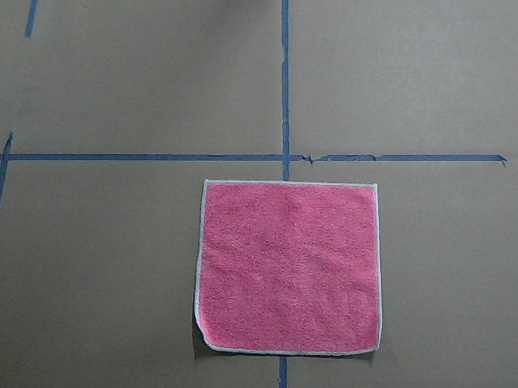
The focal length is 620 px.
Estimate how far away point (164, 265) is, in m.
0.841
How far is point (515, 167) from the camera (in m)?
0.896
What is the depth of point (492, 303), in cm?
82.3
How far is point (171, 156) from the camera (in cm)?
89.6
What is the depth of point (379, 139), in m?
0.907
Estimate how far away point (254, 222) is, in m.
0.858
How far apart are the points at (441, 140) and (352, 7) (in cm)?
26.6
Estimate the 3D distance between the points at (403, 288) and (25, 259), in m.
0.510
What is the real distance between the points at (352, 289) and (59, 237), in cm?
40.6
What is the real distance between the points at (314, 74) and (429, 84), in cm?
17.4
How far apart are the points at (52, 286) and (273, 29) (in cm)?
50.8
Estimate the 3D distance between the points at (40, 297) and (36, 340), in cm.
5.8
